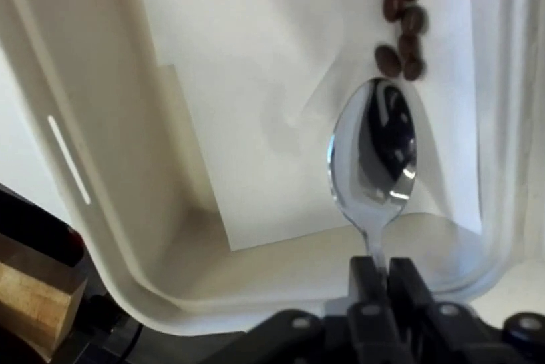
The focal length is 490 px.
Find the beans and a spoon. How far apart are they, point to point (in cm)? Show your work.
Beans: at (410, 46), depth: about 17.7 cm
Spoon: at (374, 164), depth: about 17.6 cm
Difference across the image: about 4.5 cm
Depth difference = 17.7 - 17.6 = 0.1 cm
Distance = sqrt(difference across the image^2 + depth difference^2) = sqrt(4.5^2 + 0.1^2) = 4.5 cm
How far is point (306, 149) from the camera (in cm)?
20.6
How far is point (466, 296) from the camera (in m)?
0.19
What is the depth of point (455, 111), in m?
0.19
